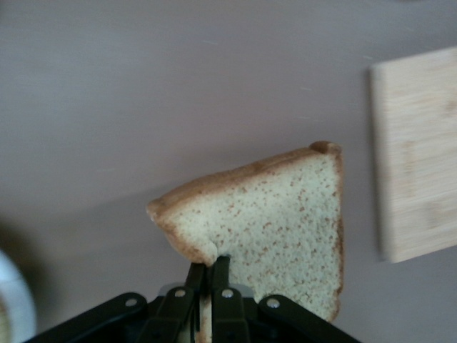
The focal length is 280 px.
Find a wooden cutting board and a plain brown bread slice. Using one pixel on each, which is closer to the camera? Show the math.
Wooden cutting board: pixel (415, 88), depth ≈ 29.2 cm
Plain brown bread slice: pixel (268, 212), depth ≈ 16.2 cm
Compare the depths: 16.2 < 29.2
Closer: plain brown bread slice
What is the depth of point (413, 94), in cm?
29.3
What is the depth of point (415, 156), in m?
0.310
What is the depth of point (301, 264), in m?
0.176
